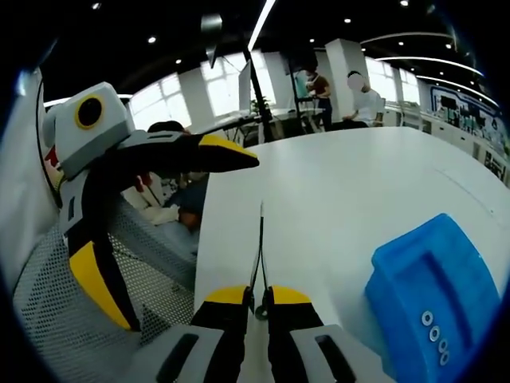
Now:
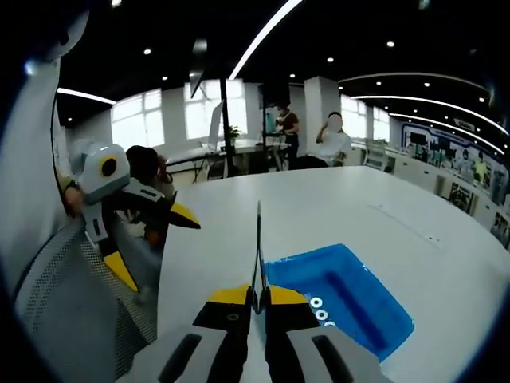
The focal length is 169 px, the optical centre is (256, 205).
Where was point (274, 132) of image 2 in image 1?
[306, 96]
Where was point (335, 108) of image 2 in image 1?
[359, 69]
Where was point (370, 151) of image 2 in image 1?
[405, 114]
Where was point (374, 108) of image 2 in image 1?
[401, 70]
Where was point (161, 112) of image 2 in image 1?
[182, 95]
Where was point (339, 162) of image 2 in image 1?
[379, 123]
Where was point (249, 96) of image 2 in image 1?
[271, 65]
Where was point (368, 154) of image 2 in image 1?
[404, 117]
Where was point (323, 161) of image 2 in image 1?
[362, 123]
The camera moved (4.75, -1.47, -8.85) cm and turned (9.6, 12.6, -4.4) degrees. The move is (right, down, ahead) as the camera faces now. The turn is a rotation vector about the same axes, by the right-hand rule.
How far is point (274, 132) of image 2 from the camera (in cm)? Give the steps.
Match in image 1: (306, 96)
Lens distortion: too large to triangulate
Depth: about 179.6 cm
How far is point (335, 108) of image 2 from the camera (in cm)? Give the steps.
Match in image 1: (359, 69)
Lens distortion: too large to triangulate
Depth: about 334.1 cm
